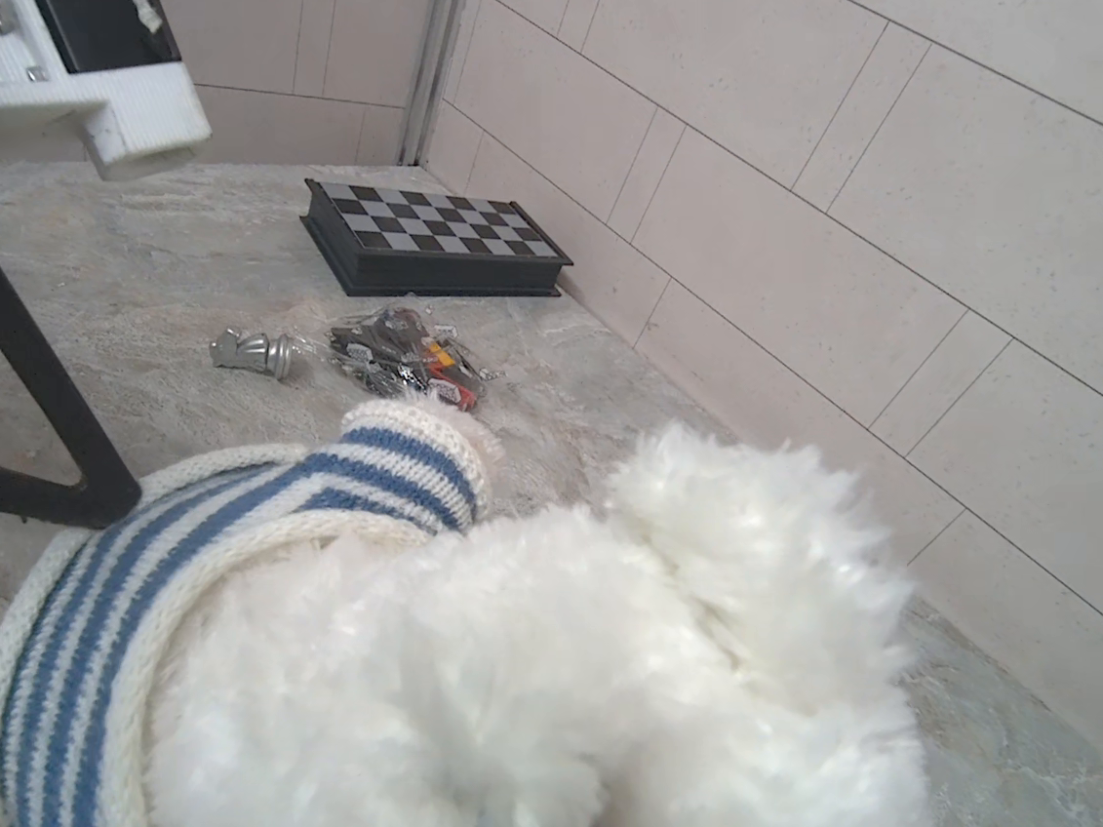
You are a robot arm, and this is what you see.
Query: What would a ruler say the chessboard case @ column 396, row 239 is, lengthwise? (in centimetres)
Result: 26.0 cm.
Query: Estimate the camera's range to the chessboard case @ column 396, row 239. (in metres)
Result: 0.597 m.
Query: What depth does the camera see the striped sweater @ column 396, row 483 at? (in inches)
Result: 6.1 in.
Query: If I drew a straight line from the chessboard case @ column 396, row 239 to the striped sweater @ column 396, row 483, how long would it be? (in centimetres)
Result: 48.6 cm.
